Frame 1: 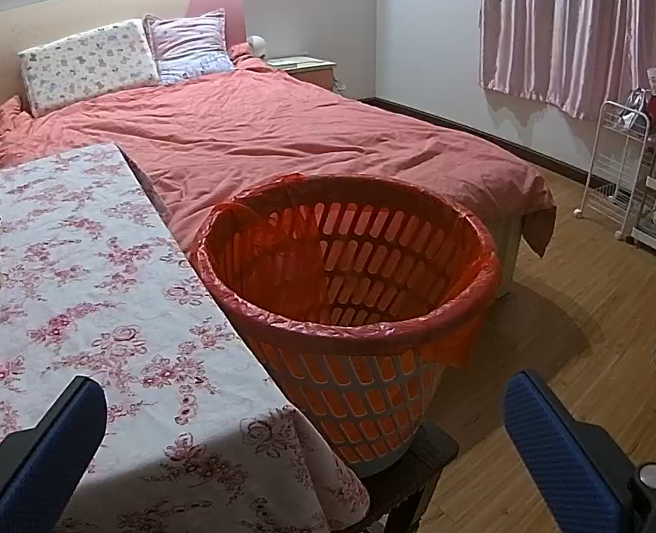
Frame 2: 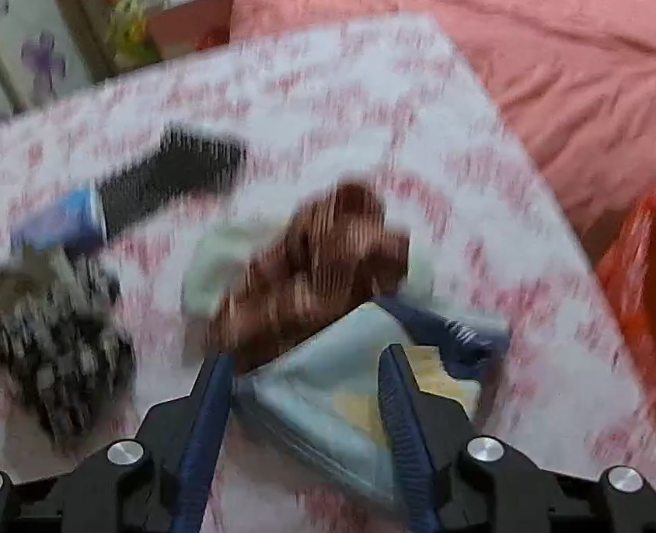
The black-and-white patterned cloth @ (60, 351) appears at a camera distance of 0.2 metres.
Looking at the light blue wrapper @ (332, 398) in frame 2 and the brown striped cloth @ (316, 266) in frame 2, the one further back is the brown striped cloth.
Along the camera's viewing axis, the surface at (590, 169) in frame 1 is 2.1 metres out.
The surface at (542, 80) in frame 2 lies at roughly 0.8 metres from the camera.
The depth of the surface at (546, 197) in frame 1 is 1.3 metres.
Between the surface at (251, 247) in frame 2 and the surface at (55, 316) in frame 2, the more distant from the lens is the surface at (251, 247) in frame 2.
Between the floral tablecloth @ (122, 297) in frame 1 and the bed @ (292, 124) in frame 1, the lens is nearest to the floral tablecloth.
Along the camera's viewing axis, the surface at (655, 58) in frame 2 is 0.8 metres out.
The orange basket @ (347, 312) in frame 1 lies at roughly 0.6 metres from the camera.
